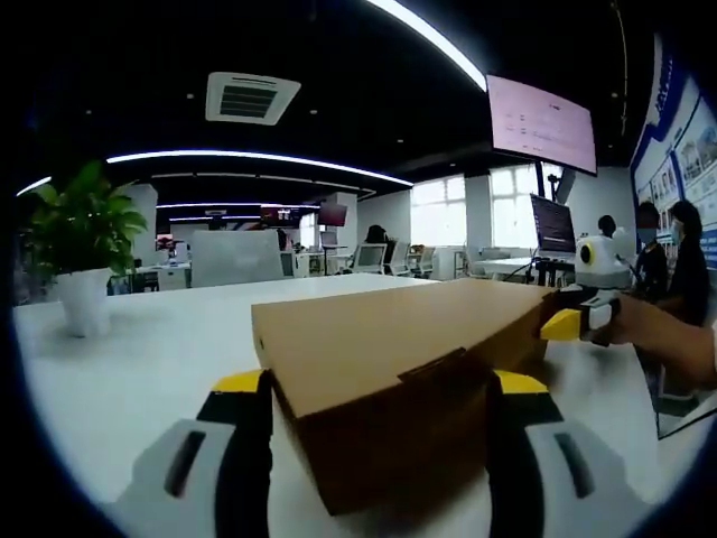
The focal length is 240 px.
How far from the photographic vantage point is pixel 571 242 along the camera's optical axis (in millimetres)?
795

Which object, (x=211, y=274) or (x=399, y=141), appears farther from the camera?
(x=399, y=141)

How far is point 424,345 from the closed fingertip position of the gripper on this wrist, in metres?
0.032

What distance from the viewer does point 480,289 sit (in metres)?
0.250

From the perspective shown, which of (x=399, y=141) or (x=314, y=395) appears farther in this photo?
(x=399, y=141)

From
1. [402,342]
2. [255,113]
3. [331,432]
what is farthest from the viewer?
[255,113]

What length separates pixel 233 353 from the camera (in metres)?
0.274

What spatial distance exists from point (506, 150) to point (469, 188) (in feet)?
15.389

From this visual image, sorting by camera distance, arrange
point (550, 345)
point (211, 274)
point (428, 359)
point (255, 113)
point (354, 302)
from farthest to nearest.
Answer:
point (255, 113) → point (211, 274) → point (550, 345) → point (354, 302) → point (428, 359)

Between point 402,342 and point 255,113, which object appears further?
point 255,113

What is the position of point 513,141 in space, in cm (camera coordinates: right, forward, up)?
(54.0, 70.0, 50.9)

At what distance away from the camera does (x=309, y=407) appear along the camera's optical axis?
0.218ft

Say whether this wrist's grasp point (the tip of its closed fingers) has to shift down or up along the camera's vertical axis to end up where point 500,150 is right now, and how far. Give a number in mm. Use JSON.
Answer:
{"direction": "up", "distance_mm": 515}

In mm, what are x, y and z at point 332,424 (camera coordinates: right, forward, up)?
(-15, 67, -51)

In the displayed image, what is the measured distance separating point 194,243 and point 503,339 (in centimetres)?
114.0

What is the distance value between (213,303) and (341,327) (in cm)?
57.4

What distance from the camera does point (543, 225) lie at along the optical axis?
2.421 ft

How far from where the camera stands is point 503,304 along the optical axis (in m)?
0.184

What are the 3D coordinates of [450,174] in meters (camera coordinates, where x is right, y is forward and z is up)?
(1.824, 5.134, 2.356)

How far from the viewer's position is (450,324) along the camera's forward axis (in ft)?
0.474

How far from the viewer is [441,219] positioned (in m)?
5.482

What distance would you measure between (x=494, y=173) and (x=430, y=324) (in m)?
5.501

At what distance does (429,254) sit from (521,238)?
2.019m

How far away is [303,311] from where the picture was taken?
0.177 metres

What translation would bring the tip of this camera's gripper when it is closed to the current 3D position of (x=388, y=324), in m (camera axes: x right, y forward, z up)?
(0.011, 0.024, 0.017)

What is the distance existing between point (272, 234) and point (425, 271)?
13.415 feet

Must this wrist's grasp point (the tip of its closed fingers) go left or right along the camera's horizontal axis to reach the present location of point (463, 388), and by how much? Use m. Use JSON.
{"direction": "right", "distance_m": 0.049}
